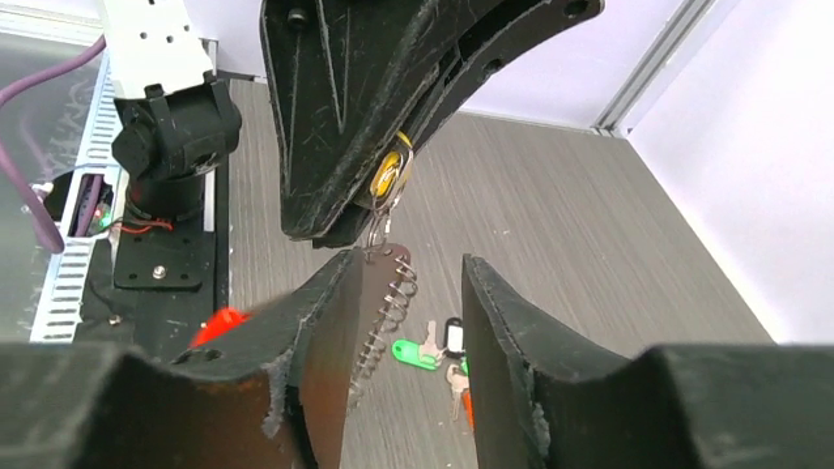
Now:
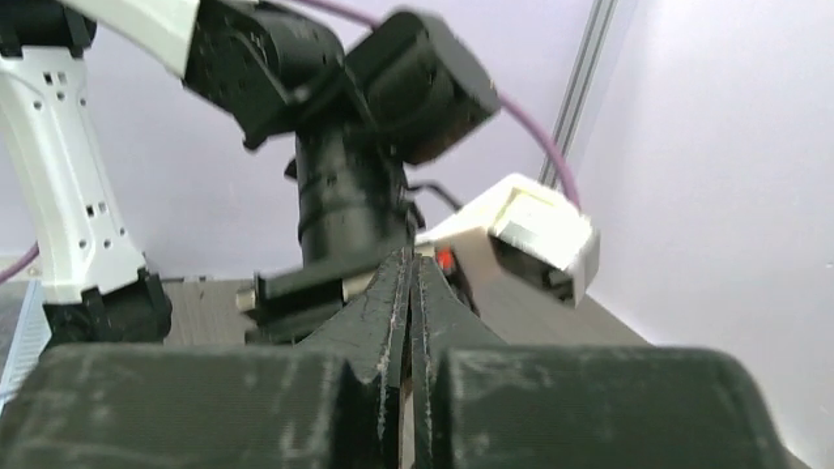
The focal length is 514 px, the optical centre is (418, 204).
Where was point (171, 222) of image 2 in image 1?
[248, 14]
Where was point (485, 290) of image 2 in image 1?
[557, 156]
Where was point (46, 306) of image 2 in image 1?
[116, 100]
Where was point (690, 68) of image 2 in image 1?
out of view
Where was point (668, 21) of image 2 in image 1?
out of view
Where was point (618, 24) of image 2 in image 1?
out of view
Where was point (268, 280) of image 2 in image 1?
moved
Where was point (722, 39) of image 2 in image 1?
out of view
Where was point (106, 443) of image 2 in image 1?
on the gripper
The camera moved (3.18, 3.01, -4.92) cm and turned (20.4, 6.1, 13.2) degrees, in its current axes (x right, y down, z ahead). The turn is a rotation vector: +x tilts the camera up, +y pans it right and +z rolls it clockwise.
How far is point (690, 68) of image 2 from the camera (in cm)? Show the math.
In image 1: out of view, so can't triangulate
Estimated depth ≈ 78.8 cm
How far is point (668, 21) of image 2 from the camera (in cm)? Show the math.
In image 1: out of view, so can't triangulate
Estimated depth ≈ 82.0 cm
